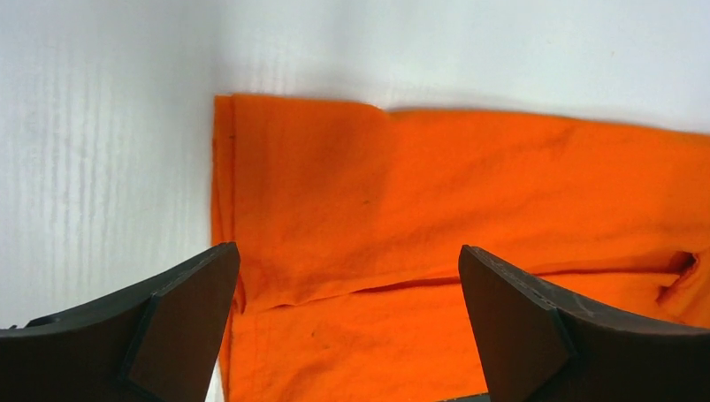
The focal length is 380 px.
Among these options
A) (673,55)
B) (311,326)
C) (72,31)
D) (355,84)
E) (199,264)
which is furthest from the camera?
(673,55)

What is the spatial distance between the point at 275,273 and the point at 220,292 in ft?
0.277

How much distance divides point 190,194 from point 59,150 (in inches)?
2.23

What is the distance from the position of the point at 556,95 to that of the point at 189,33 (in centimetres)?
21.3

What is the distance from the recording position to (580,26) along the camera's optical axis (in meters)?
0.230

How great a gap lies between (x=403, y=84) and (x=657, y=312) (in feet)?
1.083

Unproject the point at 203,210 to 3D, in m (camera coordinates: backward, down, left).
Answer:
(-0.193, 0.005, 0.077)

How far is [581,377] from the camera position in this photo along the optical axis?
7.0 centimetres

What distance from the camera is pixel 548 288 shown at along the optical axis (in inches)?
3.78

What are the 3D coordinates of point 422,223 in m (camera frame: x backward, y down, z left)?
(-0.235, 0.014, -0.041)

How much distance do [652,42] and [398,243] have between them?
0.216 m

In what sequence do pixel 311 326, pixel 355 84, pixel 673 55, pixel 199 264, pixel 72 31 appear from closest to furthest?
pixel 199 264
pixel 72 31
pixel 355 84
pixel 311 326
pixel 673 55

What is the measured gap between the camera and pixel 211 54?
173mm

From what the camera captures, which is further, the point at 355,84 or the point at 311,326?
the point at 311,326

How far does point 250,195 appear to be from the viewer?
196 mm

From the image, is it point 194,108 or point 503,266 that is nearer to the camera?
point 503,266

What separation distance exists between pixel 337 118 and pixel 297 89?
2.5cm

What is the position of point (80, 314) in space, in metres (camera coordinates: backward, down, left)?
(-0.078, 0.024, 0.057)

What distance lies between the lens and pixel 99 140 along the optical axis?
0.556 ft

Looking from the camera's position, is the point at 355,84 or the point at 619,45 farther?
the point at 619,45

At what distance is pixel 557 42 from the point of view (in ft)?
0.749

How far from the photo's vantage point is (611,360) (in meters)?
0.062

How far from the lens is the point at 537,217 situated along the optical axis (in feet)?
0.863
